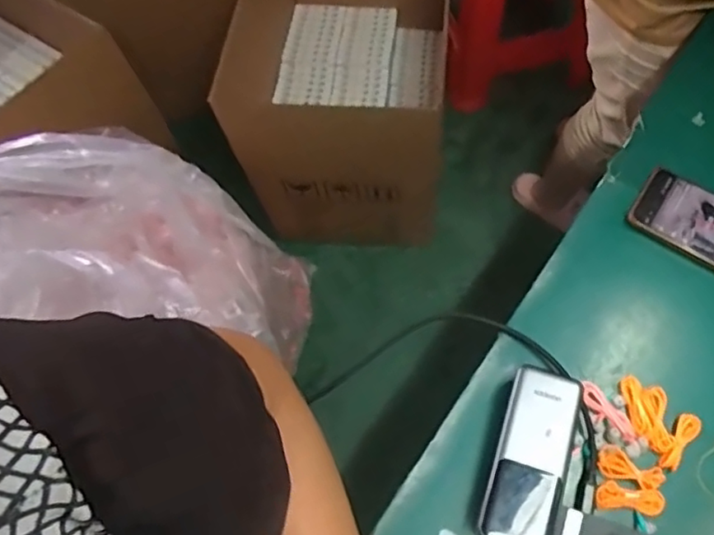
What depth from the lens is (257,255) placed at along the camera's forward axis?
1.03 metres

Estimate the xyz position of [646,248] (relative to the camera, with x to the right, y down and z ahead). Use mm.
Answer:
(278, -18, 544)

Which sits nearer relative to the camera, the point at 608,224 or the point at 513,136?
the point at 608,224

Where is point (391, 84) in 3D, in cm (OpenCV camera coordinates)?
(8.3, -43.4, 137.5)

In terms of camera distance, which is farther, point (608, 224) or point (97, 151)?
point (97, 151)

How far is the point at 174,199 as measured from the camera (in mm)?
1013

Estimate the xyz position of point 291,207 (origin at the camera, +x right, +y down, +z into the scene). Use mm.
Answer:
(-144, -137, 1357)

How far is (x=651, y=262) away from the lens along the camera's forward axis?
541 millimetres

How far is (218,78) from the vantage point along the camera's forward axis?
3.318 feet

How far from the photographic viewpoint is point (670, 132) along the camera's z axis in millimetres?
601

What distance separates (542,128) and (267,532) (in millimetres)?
1509

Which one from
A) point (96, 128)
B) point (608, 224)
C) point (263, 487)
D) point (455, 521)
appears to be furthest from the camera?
point (96, 128)

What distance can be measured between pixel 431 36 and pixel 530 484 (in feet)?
4.02

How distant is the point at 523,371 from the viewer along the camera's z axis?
0.47 metres

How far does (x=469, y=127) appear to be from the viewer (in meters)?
1.59

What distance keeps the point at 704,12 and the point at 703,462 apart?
1.756 ft

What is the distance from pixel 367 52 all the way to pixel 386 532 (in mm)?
1138

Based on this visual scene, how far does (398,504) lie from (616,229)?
1.040 ft

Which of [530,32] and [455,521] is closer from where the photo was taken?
[455,521]

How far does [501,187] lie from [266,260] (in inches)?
30.42

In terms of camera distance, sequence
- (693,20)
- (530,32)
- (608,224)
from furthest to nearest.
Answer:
(530,32)
(693,20)
(608,224)

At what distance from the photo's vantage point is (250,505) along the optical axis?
11.03 inches

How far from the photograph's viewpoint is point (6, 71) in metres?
1.55
